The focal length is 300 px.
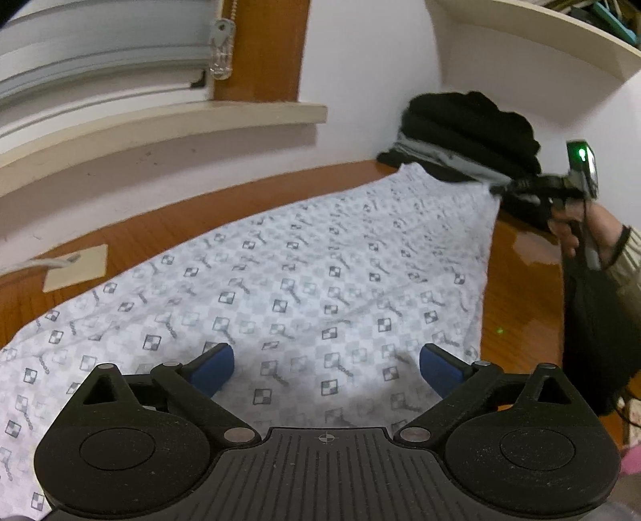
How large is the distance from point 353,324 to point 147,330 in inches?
4.92

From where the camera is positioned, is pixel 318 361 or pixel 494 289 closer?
pixel 318 361

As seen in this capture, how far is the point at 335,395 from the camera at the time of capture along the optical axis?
0.14 metres

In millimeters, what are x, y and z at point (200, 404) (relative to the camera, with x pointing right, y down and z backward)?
(-35, 36, -73)

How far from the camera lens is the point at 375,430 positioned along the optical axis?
6.2 cm

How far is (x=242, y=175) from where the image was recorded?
0.39 metres

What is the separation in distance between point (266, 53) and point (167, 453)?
0.41 meters

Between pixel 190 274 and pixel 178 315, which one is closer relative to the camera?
pixel 178 315

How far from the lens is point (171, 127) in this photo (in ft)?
0.80

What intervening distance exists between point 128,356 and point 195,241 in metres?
0.13

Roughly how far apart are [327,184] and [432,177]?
8.56 inches

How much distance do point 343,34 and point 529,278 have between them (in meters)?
0.46

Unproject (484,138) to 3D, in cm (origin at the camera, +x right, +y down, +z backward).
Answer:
(32.9, -29.0, -52.6)

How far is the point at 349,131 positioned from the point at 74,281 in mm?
500

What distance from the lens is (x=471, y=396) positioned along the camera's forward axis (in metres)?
0.07

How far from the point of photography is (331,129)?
1.571 feet

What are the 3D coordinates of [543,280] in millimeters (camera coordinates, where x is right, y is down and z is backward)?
(272, 6, -309)

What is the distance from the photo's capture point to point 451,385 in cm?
10.3

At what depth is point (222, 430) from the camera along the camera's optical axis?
0.203 feet

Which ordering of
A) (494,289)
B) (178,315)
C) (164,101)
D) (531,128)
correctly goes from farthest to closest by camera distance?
1. (531,128)
2. (164,101)
3. (494,289)
4. (178,315)

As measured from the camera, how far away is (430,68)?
0.62m

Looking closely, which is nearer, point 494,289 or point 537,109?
point 494,289

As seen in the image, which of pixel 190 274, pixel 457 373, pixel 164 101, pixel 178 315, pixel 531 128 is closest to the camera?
pixel 457 373
